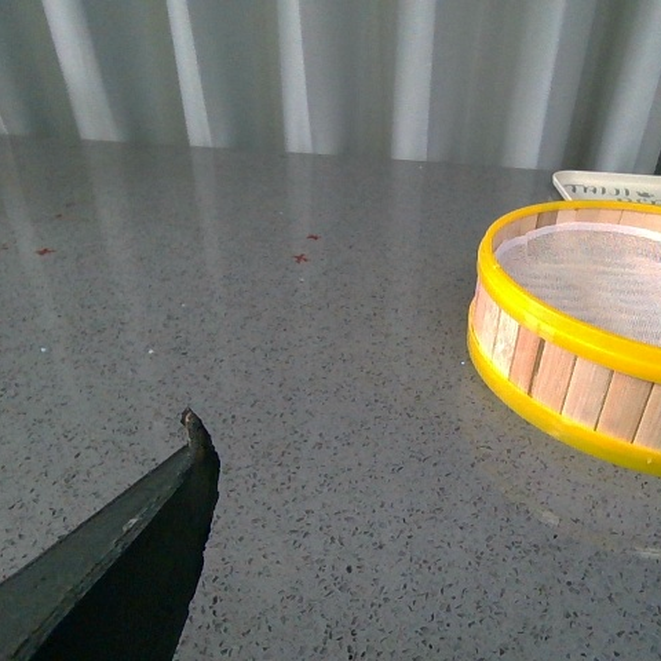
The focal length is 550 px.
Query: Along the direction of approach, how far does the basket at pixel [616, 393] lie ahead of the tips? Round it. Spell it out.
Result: thirteen centimetres
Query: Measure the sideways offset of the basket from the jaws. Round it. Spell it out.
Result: nine centimetres to the right
